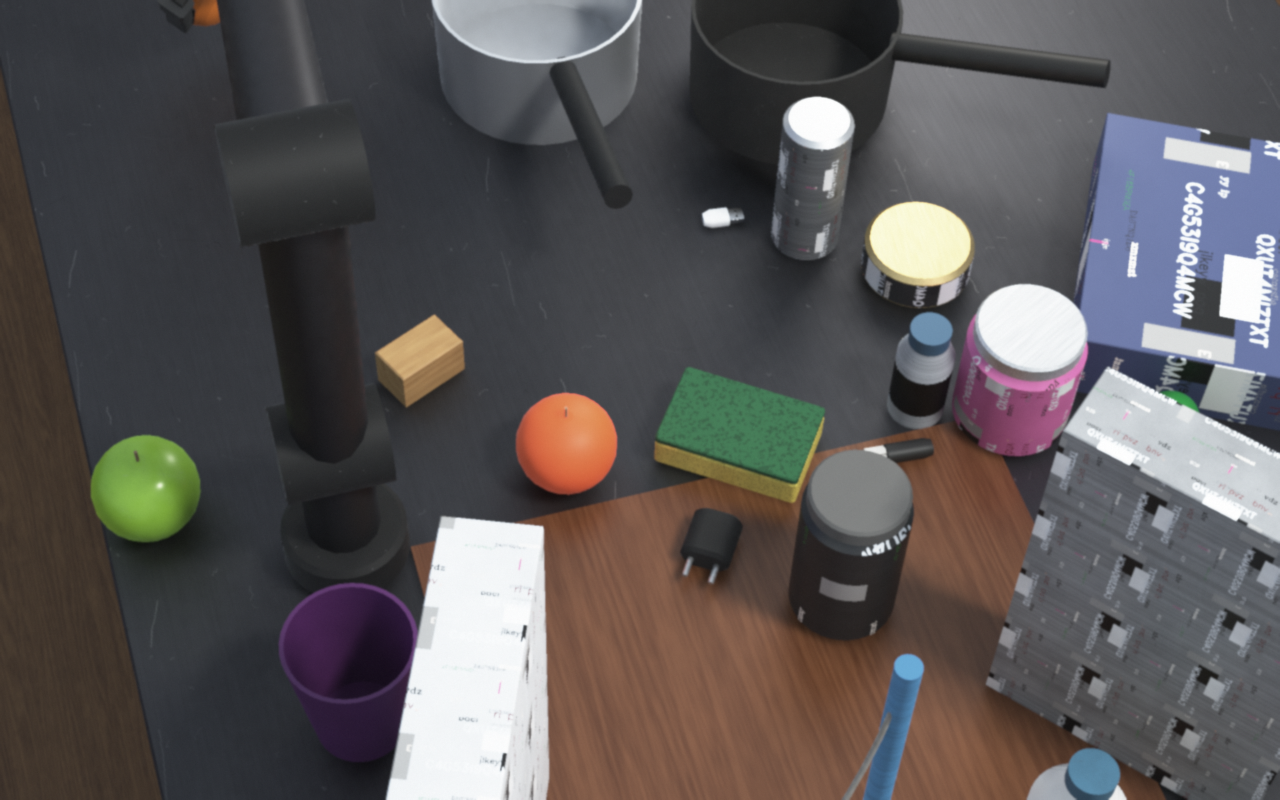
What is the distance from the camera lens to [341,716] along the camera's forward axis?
1373 mm

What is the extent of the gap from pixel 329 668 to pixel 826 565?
33.7cm

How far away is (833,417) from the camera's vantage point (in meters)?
1.622

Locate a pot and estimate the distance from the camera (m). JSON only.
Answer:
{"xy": [826, 54], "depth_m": 1.844}

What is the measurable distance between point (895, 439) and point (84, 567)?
42.66 inches

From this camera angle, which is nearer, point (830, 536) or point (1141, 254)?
point (830, 536)

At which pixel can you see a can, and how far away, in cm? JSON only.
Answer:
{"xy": [917, 255], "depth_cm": 167.2}

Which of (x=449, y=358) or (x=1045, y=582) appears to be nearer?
(x=1045, y=582)

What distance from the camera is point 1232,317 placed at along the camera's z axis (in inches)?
63.34

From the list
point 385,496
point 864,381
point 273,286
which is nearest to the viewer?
point 273,286

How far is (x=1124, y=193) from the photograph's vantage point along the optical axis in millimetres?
1680

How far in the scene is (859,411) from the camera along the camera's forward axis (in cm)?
162.6

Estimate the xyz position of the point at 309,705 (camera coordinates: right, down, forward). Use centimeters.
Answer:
(-20.9, 19.3, 137.7)

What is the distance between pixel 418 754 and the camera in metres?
1.112

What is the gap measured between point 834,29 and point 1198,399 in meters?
0.467

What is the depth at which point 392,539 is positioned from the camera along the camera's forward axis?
1.508 meters

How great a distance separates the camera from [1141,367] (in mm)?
1602

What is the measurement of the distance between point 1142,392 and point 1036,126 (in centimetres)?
58.4

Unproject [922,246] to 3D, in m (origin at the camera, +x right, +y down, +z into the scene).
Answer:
(0.217, -0.118, 1.678)
